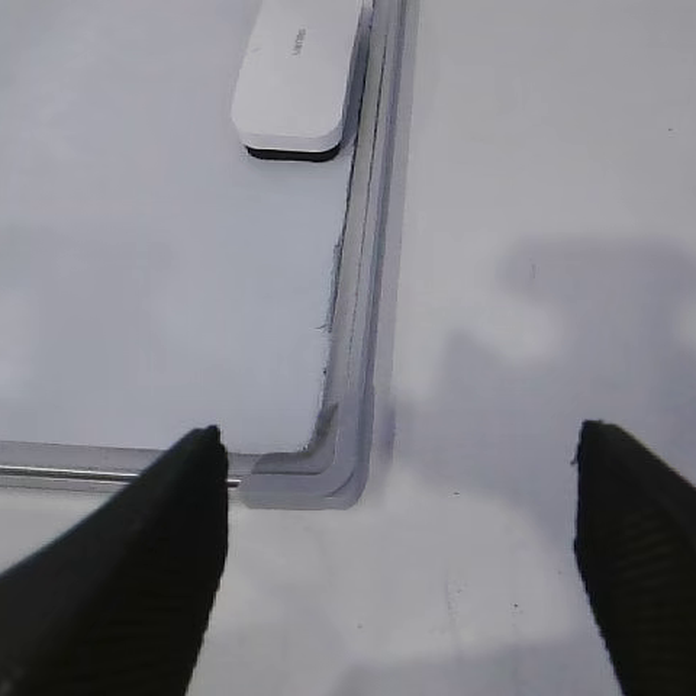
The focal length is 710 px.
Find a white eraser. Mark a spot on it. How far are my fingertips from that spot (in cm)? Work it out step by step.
Where the fingertips would meet: pixel (398, 470), depth: about 12.1 cm
White eraser: pixel (296, 71), depth: about 40.4 cm
Forward = object depth - fingertip depth = 40.4 - 12.1 = 28.3 cm
Right of the fingertips: about -6.0 cm
Down from the fingertips: about -16.7 cm
Distance = sqrt(forward^2 + right^2 + down^2) = sqrt(28.3^2 + (-6.0)^2 + (-16.7)^2) = 33.4 cm
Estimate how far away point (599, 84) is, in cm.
45.0
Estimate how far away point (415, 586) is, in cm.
29.1
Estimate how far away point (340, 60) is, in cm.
40.8
